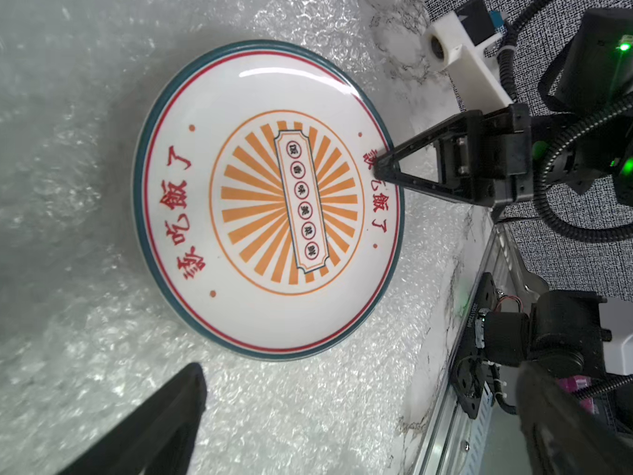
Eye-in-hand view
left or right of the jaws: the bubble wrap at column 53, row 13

left

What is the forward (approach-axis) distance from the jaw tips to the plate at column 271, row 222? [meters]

roughly 0.11 m

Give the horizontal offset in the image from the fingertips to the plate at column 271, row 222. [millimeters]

left by 52 mm

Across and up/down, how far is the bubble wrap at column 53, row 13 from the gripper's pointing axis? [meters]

left by 0.14 m; up by 0.09 m

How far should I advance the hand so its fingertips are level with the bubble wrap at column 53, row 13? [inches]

roughly 4 in

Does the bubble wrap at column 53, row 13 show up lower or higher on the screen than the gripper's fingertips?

higher

